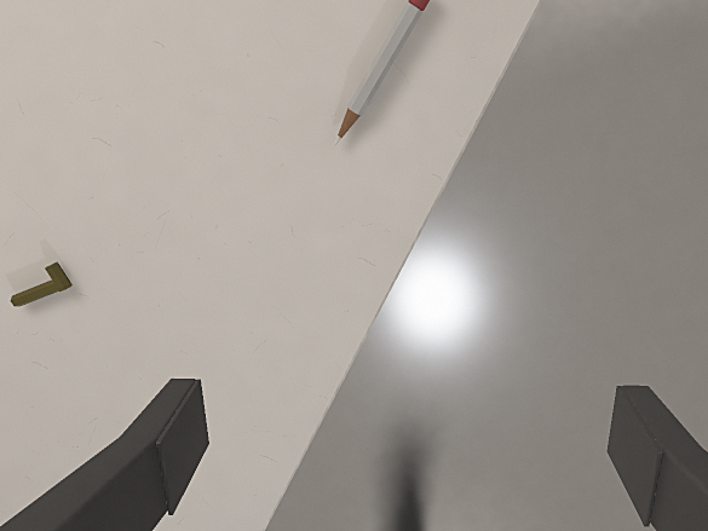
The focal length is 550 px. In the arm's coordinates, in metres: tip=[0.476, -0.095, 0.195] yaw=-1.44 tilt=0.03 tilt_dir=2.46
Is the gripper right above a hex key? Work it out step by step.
Hex key: pixel (44, 288)
Going straight down, the gripper lands at: (414, 178)
Offset right in the image ≈ -0.267 m
Offset up in the image ≈ -0.080 m
Image right, in the arm's axes = (cos(yaw), sin(yaw)) = (cos(-1.44), sin(-1.44)) = (0.130, -0.991)
Image up, in the arm's axes = (-sin(yaw), cos(yaw)) = (0.991, 0.130)
Move = offset right × image right + offset up × image up = -0.267 × (0.130, -0.991) + (-0.080) × (0.991, 0.130) = (-0.114, 0.254) m
New position = tip + move = (0.476, -0.095) + (-0.114, 0.254) = (0.362, 0.159) m
Length of the move = √((-0.114)² + 0.254²) = 0.278 m
Lined up (within 0.02 m)? 0.278 ≥ 0.02, so no
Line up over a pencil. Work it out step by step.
Pencil: pixel (385, 58)
Going straight down, the gripper lands at: (414, 178)
Offset right in the image ≈ -0.018 m
Offset up in the image ≈ 0.075 m
Image right, in the arm's axes = (cos(yaw), sin(yaw)) = (cos(-1.44), sin(-1.44)) = (0.130, -0.991)
Image up, in the arm's axes = (-sin(yaw), cos(yaw)) = (0.991, 0.130)
Move = offset right × image right + offset up × image up = -0.018 × (0.130, -0.991) + 0.075 × (0.991, 0.130) = (0.072, 0.028) m
New position = tip + move = (0.476, -0.095) + (0.072, 0.028) = (0.548, -0.067) m
Length of the move = √(0.072² + 0.028²) = 0.077 m
Lined up before moving (within 0.02 m)? 0.077 ≥ 0.02, so no
